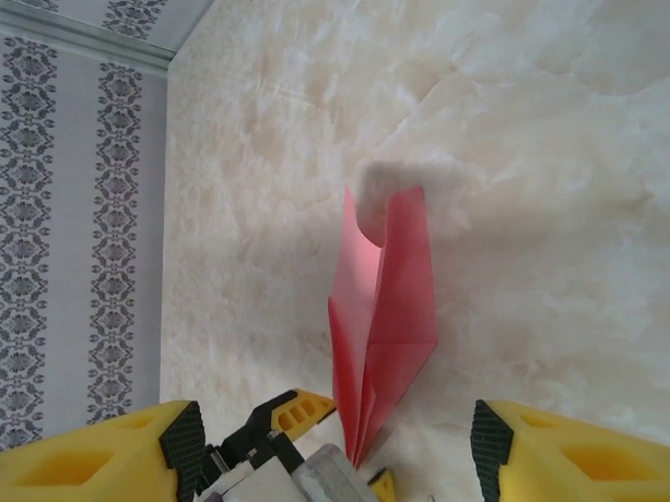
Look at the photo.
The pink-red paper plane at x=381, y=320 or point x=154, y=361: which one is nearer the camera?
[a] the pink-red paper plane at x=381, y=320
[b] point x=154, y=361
a
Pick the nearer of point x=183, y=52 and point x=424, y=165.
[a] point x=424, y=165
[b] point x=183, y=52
a
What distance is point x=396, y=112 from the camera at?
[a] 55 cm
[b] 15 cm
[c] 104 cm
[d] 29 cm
d
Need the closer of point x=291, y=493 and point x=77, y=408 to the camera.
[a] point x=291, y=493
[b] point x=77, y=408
a
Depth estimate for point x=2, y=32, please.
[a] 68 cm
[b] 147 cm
a
